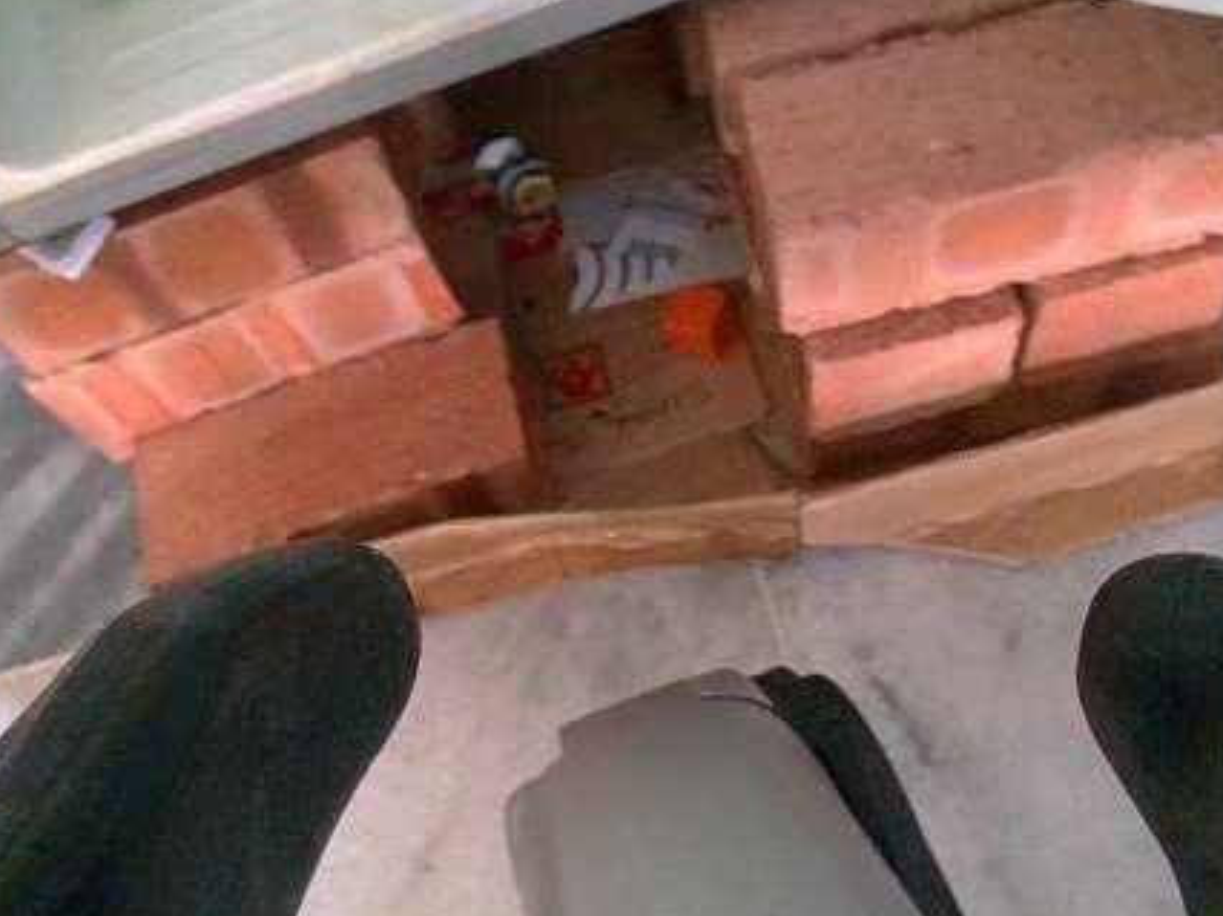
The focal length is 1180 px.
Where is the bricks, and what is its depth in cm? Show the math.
Location: (1000, 167)
Edges: (999, 14), (1058, 277)
Size in pixels = √((1058 - 999)² + (277 - 14)²) = 270 px
Real size ≈ 10.1 cm
Depth = focal length · real size / size in pixels = 1180 · 10.1 / 270 = 44.1 cm
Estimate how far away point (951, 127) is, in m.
0.43
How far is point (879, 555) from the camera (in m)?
0.56
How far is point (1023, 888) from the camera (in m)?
0.48
